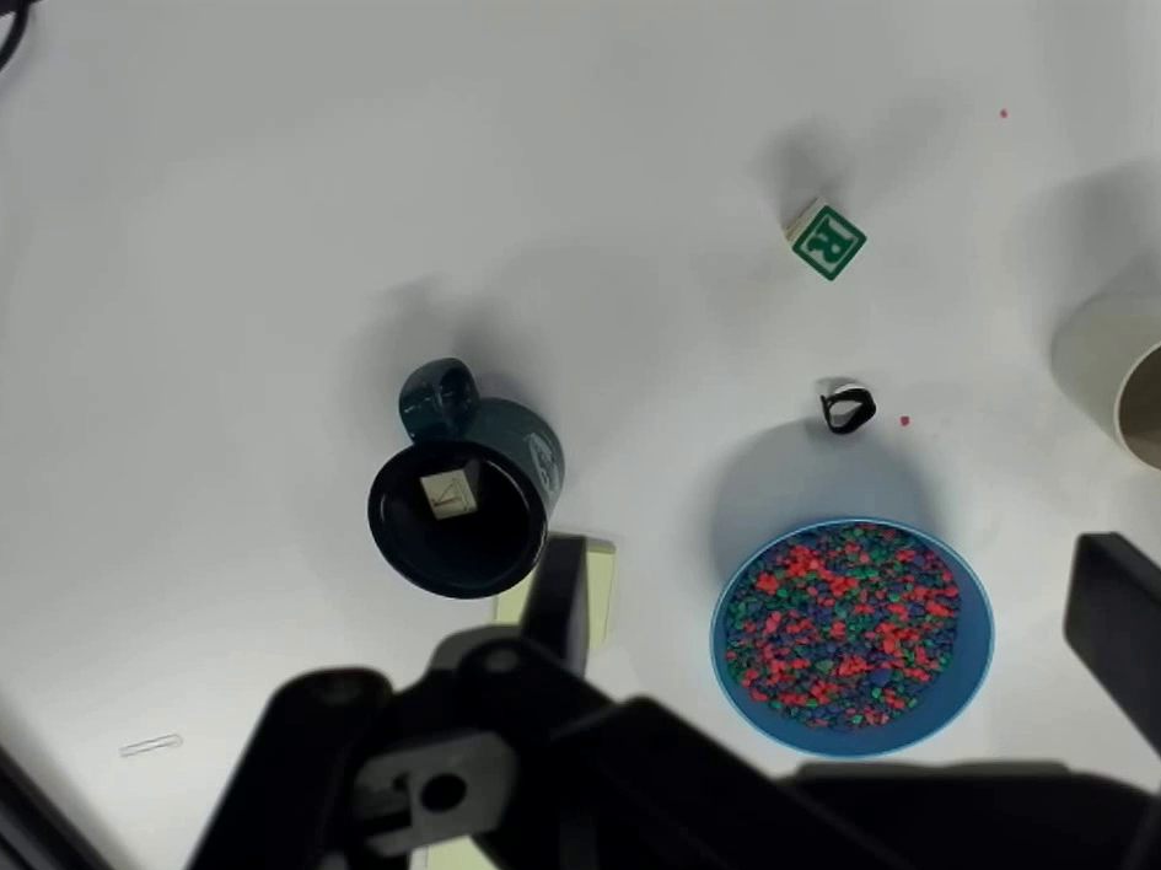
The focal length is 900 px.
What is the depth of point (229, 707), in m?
0.718
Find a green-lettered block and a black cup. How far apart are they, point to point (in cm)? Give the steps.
Green-lettered block: pixel (824, 237), depth ≈ 48.6 cm
Black cup: pixel (458, 526), depth ≈ 57.8 cm
Difference in the image plane ≈ 27.3 cm
Depth difference = 57.8 - 48.6 = 9.2 cm
Total distance = √(difference in the image plane² + depth difference²) = √(27.3² + 9.2²) = 28.8 cm
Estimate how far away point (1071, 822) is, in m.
0.089
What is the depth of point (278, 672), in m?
0.701
